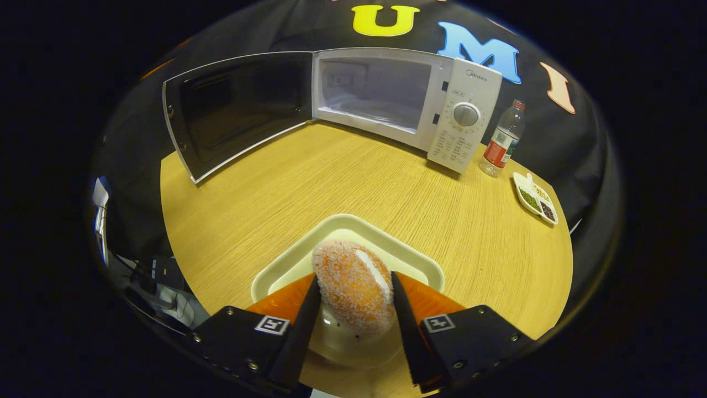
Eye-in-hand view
I need to know which is nearer the camera, pixel 342,106 or the white microwave @ 470,94.
Answer:
white microwave @ 470,94
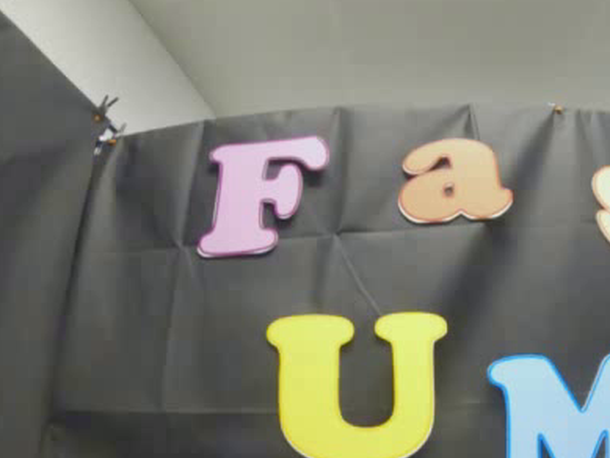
I need to know which is nearer the camera, pixel 435,225 or pixel 196,130.
Answer:
pixel 435,225
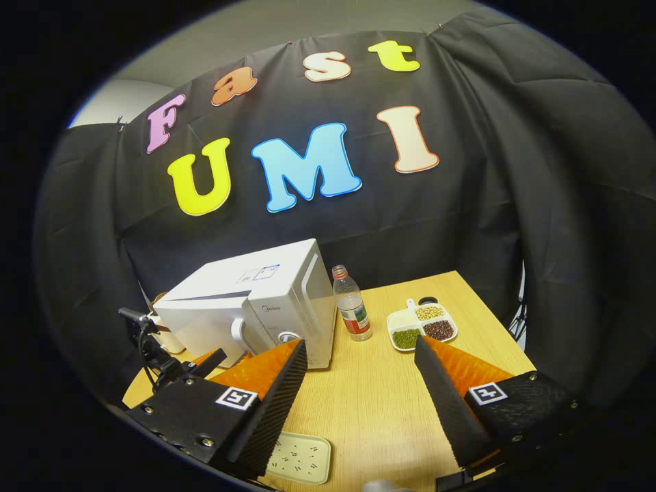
I need to know which is nearer the camera, pixel 220,278 or the microwave @ 253,304.
Answer:
microwave @ 253,304
